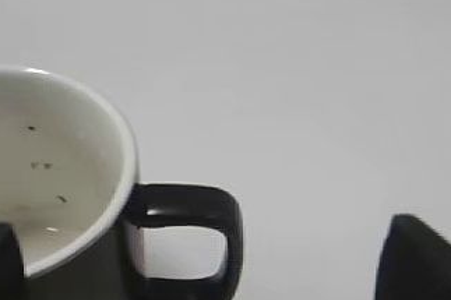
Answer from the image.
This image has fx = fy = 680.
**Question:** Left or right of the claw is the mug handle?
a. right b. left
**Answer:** b

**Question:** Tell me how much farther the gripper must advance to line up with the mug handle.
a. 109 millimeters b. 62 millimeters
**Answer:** b

